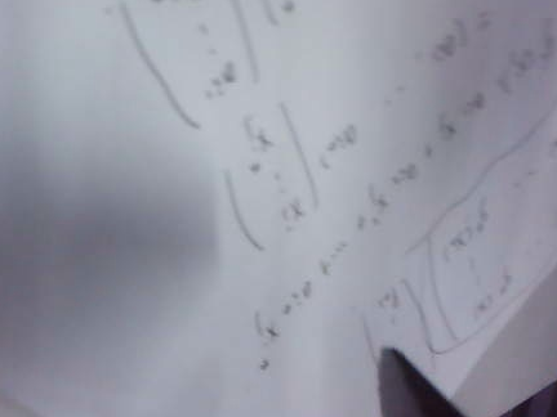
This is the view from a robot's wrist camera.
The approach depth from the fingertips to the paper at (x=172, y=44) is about 1.5 inches.
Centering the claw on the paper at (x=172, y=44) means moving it 0.1 inches to the right and 1.5 inches up.
